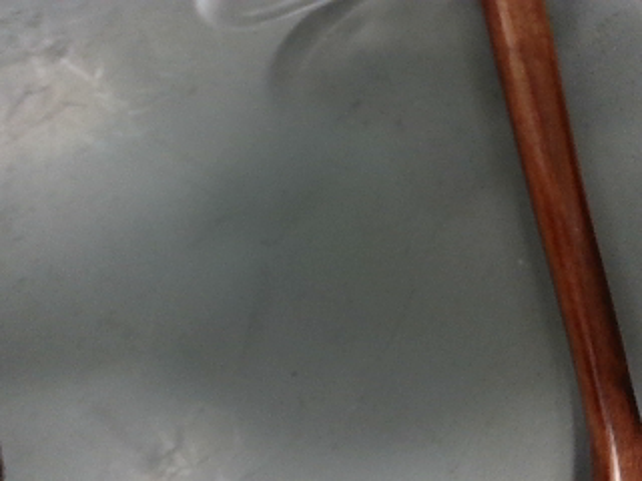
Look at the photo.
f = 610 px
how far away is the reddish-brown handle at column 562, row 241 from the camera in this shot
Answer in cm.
Approximately 11.0 centimetres

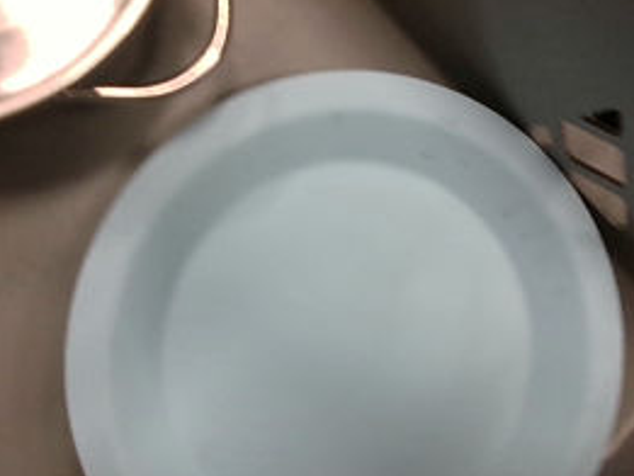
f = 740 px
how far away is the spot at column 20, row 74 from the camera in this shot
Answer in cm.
Approximately 20.5 centimetres

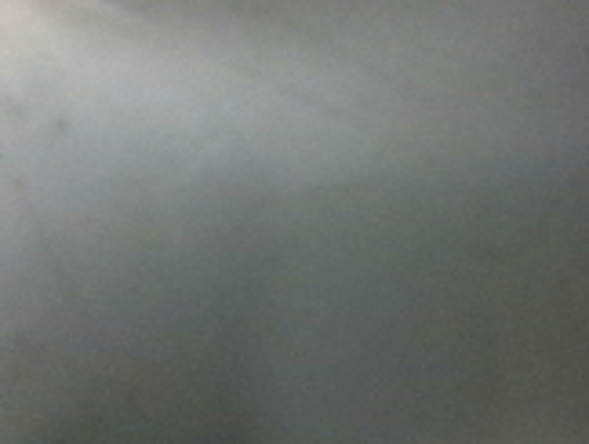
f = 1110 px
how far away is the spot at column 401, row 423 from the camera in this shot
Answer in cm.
Approximately 6.6 centimetres

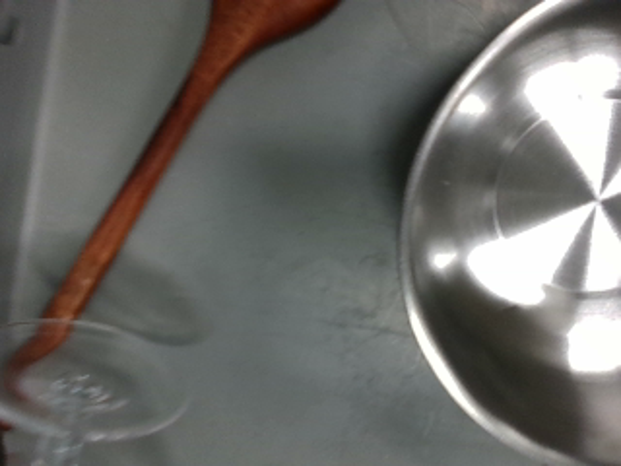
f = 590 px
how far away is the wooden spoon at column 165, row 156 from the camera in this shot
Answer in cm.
Approximately 19.4 centimetres

